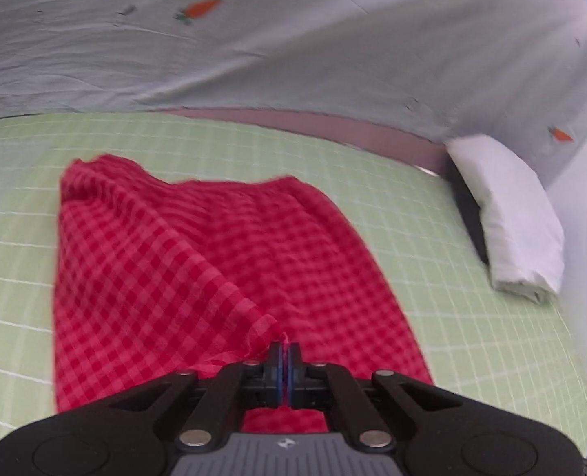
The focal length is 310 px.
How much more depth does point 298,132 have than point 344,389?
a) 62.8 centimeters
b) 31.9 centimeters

b)

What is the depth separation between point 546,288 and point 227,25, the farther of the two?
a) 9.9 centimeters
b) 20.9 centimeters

a)

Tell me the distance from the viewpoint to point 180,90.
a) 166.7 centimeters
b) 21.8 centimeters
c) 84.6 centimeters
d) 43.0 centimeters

d)

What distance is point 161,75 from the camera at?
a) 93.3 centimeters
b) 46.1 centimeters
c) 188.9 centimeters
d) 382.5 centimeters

b)

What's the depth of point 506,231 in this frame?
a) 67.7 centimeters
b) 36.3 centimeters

b)

